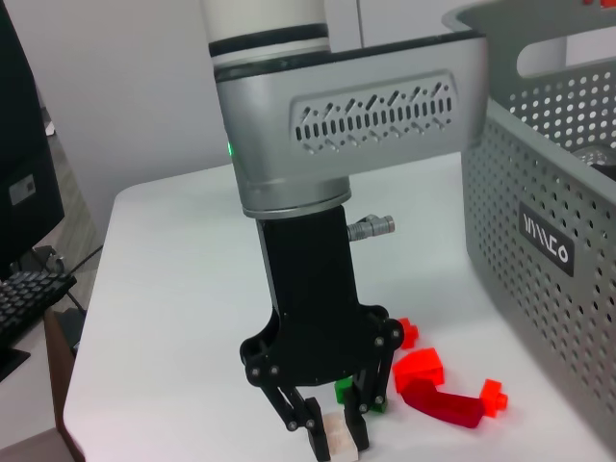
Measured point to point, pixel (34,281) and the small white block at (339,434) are 74 cm apart.
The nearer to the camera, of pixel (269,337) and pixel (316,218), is pixel (316,218).
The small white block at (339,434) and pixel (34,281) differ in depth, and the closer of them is the small white block at (339,434).
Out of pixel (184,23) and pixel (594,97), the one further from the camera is pixel (184,23).
